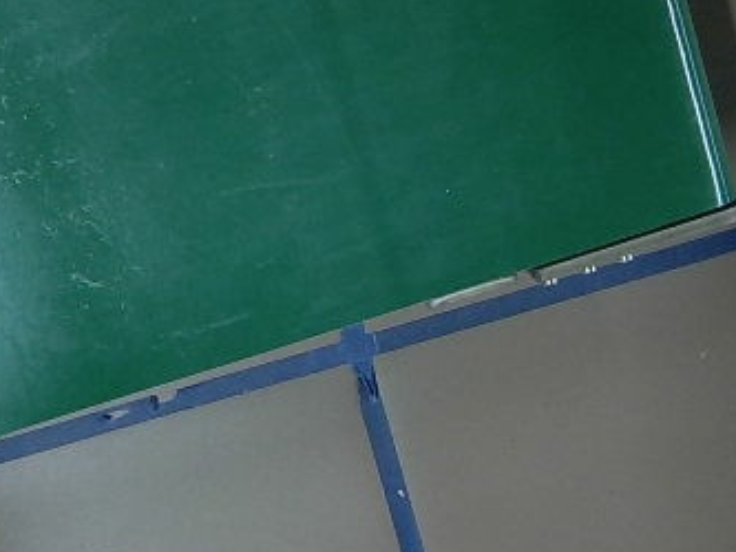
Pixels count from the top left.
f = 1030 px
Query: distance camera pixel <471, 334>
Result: 17.5 inches
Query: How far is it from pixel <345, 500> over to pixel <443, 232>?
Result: 6.1 inches
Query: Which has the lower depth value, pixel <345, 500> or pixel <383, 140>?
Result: pixel <383, 140>
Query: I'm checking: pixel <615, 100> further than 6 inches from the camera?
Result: yes
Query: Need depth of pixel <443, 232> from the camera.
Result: 14.1 inches
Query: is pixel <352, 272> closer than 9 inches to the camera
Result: no
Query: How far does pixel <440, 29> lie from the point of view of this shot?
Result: 13.5 inches
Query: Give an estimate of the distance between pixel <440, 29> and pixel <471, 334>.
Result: 5.8 inches
